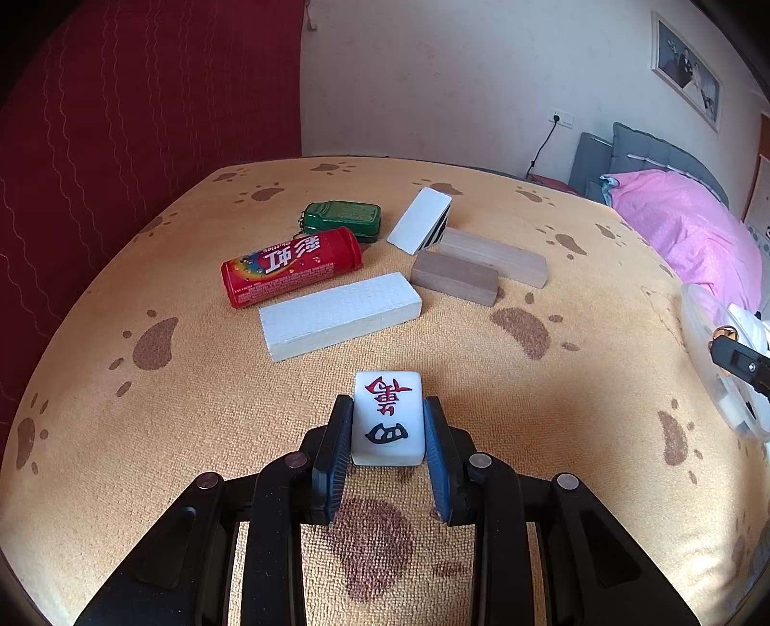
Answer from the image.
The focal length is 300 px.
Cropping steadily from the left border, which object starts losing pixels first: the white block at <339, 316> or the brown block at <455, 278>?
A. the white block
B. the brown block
A
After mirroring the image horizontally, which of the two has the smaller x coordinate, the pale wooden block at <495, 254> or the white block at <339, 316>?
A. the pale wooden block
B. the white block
A
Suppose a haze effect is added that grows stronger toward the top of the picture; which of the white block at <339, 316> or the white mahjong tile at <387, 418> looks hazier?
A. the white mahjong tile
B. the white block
B
